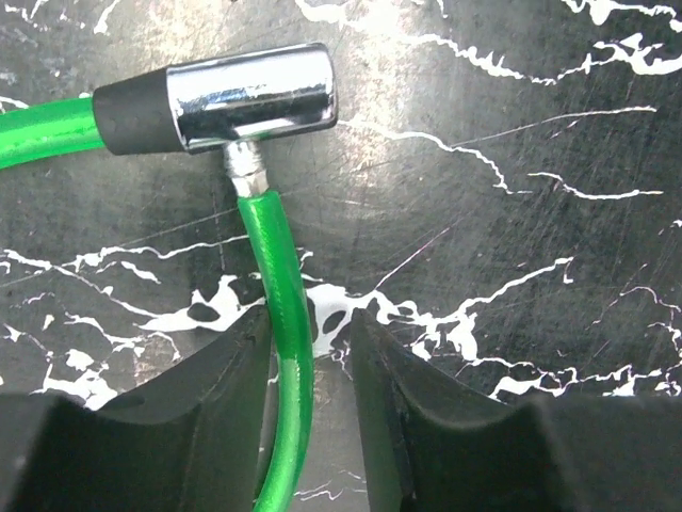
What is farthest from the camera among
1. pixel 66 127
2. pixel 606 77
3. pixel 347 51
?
pixel 606 77

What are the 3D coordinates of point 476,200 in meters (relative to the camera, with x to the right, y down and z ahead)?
(0.044, -0.018, 0.153)

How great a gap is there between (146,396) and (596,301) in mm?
165

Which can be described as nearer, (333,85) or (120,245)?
(333,85)

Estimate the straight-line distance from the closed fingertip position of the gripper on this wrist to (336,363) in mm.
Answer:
24

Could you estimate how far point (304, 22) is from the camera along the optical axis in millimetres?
125

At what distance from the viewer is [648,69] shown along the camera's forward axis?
6.01 inches

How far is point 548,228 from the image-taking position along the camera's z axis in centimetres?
16.3

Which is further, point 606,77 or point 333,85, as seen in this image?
point 606,77

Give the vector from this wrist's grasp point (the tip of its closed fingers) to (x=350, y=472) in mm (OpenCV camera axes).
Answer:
(14, 64, 29)

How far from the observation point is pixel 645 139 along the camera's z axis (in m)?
0.16

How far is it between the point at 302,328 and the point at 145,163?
6.6 cm

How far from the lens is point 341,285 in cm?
15.2

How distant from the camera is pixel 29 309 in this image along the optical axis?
131 millimetres

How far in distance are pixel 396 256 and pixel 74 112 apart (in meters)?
0.10

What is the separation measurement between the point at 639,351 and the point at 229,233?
0.17m

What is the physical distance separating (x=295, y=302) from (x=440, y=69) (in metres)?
0.08

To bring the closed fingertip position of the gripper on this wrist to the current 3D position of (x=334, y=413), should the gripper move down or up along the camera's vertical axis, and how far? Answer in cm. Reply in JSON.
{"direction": "down", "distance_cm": 3.8}

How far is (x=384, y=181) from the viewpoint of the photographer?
144mm

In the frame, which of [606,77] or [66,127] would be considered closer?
[66,127]

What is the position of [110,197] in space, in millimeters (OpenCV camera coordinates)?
(-66, -17, 127)

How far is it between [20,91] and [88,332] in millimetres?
71

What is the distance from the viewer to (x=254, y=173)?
12.1 centimetres

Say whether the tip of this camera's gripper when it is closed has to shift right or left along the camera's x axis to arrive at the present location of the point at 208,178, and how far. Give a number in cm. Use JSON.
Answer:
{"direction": "left", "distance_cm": 2.8}

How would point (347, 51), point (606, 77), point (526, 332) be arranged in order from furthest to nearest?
point (526, 332) → point (606, 77) → point (347, 51)

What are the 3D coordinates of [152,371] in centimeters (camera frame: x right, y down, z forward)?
(-6.1, 3.8, 14.7)

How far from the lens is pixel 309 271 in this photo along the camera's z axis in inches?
5.82
